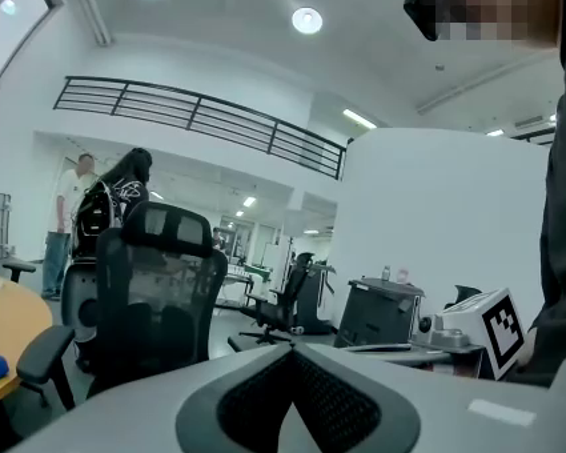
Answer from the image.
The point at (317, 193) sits 3.79 metres from the camera.
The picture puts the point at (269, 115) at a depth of 3.66 metres.
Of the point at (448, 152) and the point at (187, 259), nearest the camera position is the point at (187, 259).
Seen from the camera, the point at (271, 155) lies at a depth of 3.57 metres.
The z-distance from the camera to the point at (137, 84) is 2.86 metres.
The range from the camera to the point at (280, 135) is 3.78 metres.
